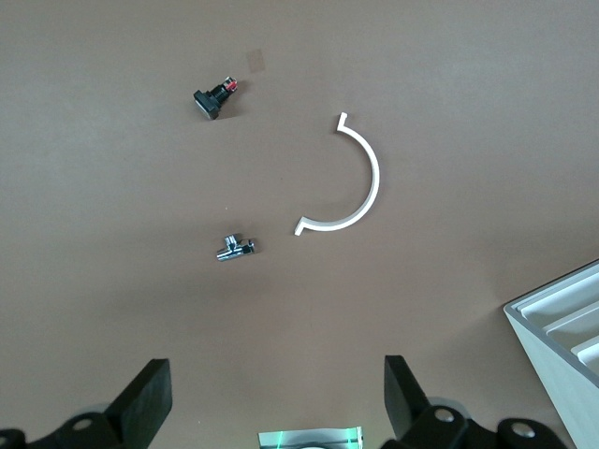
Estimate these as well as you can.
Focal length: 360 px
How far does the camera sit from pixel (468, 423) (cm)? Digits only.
10.5
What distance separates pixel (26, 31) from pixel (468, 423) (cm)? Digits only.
71.2
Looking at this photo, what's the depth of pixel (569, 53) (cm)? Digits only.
50.5
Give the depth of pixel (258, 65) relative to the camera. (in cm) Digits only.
52.7
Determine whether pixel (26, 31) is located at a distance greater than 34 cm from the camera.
yes
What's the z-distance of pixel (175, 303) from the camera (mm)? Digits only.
620
